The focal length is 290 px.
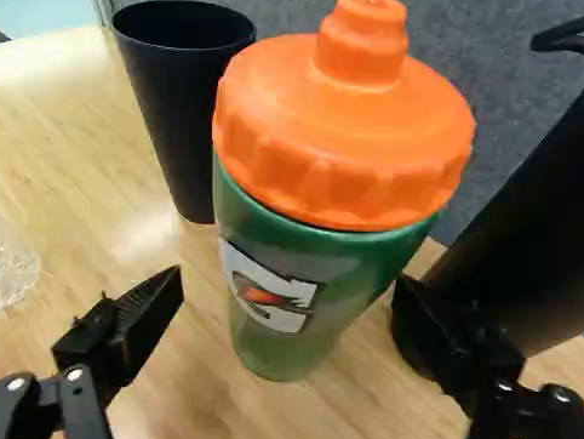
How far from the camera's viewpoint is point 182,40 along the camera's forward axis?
0.215m

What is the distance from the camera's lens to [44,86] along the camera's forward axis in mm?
407

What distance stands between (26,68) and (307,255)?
0.597 metres

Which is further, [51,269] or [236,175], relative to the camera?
[51,269]

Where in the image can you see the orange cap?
(349,143)

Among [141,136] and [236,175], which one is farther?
[141,136]

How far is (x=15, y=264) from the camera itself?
0.206 m

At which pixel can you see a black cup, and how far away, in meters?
(173,106), 0.184 meters

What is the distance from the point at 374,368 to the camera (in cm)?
22.6

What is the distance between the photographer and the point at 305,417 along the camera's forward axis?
20.0 centimetres

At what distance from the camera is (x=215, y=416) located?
19.5 cm

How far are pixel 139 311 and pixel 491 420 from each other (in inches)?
5.70

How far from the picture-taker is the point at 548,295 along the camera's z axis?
124 mm

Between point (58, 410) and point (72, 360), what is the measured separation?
1.7 cm

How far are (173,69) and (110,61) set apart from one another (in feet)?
1.410

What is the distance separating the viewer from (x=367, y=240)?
79mm

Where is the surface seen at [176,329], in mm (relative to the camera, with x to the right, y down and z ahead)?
(-90, 85, 226)

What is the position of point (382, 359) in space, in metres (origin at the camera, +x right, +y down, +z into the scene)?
(0.071, 0.109, 0.230)

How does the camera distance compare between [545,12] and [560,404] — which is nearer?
[560,404]
